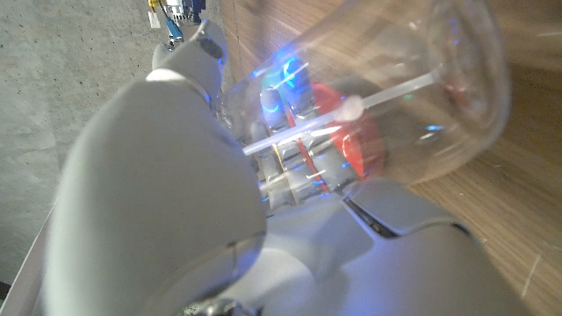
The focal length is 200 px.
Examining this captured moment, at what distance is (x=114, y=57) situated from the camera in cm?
76.3

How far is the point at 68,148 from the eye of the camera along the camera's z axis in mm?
877

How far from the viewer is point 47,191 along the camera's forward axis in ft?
3.102

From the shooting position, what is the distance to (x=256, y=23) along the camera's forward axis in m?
0.486

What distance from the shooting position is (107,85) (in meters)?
0.803

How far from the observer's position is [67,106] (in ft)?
2.588

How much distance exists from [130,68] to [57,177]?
617 millimetres

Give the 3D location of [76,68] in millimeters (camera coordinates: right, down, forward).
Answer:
(-749, -323, 738)

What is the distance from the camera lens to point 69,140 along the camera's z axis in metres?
0.862

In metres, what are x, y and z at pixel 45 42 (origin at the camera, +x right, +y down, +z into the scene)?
(-0.792, -0.377, 0.675)

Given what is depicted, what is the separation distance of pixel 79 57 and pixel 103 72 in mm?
72

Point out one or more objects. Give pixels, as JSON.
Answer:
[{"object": "clear bottle", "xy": [421, 79]}]

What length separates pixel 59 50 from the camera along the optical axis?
2.285 ft

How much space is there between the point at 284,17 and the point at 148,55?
2.360 ft

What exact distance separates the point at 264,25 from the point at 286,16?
0.122 metres
